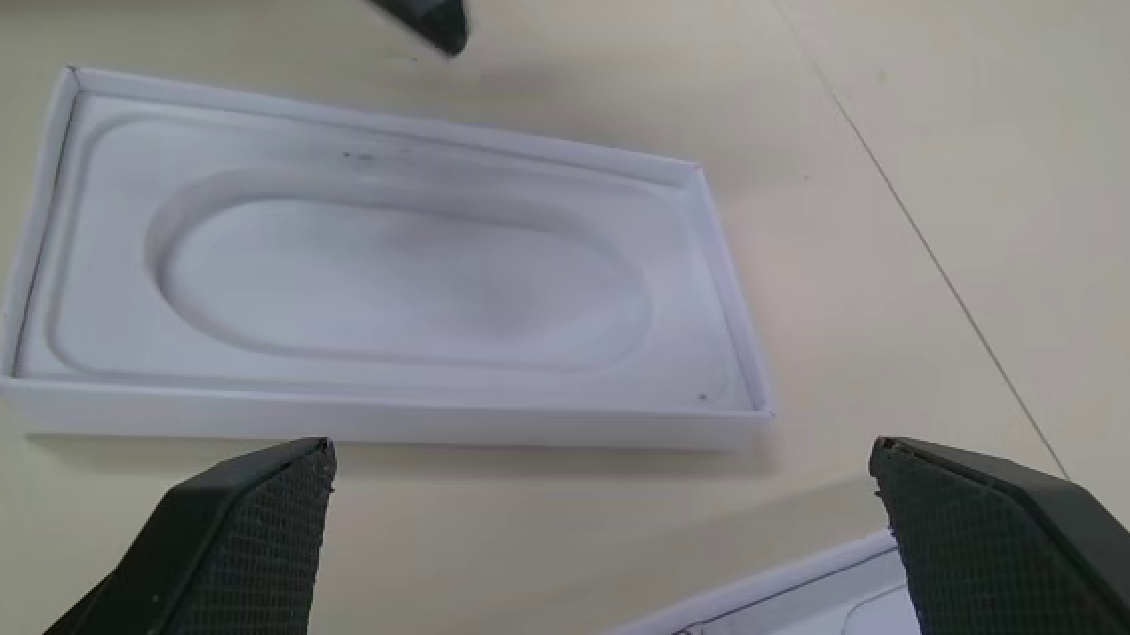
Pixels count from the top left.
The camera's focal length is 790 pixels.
What's the distance to the lid at (1050, 615) from the camera position? Report lengths in centimeters. Reply in plain English.
Around 6.8 cm.

longest dimension the shallow white box at (245, 265)
Report lengths in centimeters. Reply in plain English.
18.9 cm.

Compute the depth of the shallow white box at (245, 265) in camera coordinates. Report lengths in centimeters. Reply in plain English.
I'd say 20.1 cm.

